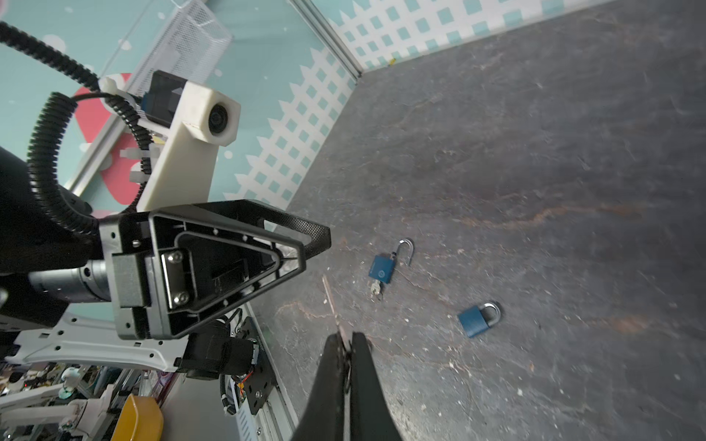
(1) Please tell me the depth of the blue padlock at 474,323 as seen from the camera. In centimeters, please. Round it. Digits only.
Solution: 27
